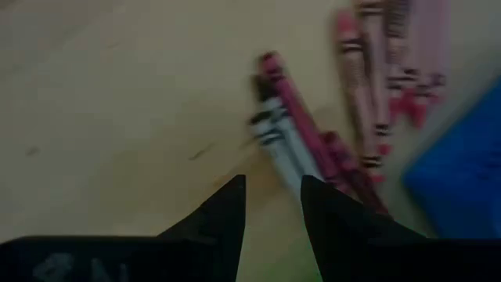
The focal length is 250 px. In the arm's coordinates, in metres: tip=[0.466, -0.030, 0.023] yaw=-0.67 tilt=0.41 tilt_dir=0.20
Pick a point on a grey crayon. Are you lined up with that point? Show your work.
Grey crayon: pixel (279, 145)
Spot straight below the gripper: (262, 180)
Error right in the picture ~ 0.006 m
Error up in the picture ~ 0.018 m
Picture right, in the arm's axes = (cos(yaw), sin(yaw)) = (cos(-0.67), sin(-0.67)) = (0.784, -0.621)
Picture up, in the arm's axes = (-sin(yaw), cos(yaw)) = (0.621, 0.784)
Move = error right * picture right + error up * picture up = 0.006 * (0.784, -0.621) + 0.018 * (0.621, 0.784) = (0.016, 0.010) m
Goal = tip + move = (0.466, -0.030) + (0.016, 0.010) = (0.482, -0.020) m
Distance to move = sqrt(0.016**2 + 0.010**2) = 0.019 m
Lined up (within 0.02 m)? 0.019 < 0.02, so yes
